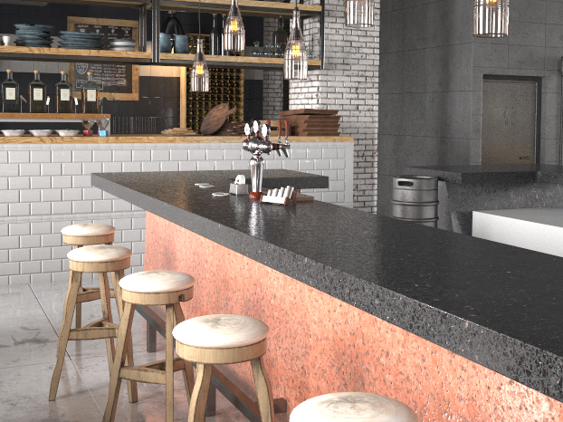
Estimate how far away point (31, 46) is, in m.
7.869
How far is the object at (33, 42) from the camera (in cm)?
788.5
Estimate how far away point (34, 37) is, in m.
7.846
